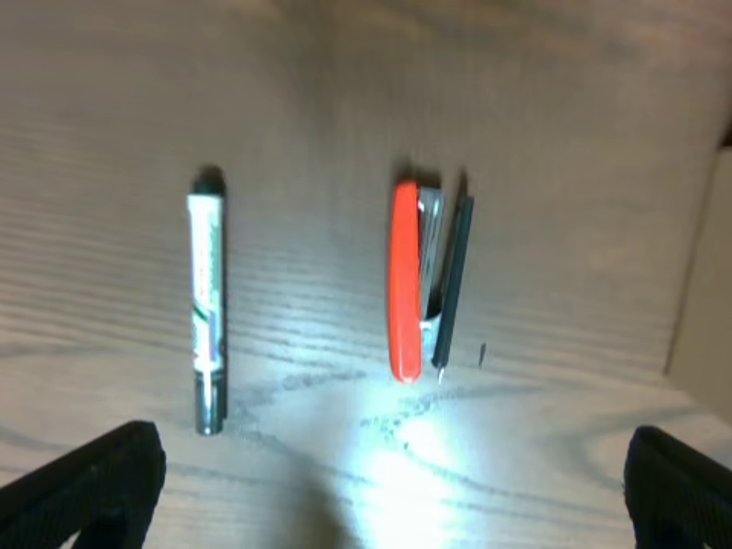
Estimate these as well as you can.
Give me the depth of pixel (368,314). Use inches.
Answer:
Pixel (368,314) sits about 10.8 in away.
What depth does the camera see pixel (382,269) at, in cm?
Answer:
Roughly 26.9 cm.
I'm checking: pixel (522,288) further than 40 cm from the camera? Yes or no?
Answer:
no
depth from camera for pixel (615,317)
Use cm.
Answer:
The camera is 27.4 cm from pixel (615,317).
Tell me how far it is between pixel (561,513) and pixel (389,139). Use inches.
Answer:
Straight line: 9.8 in.
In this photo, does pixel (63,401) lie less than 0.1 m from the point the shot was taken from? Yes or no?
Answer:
no
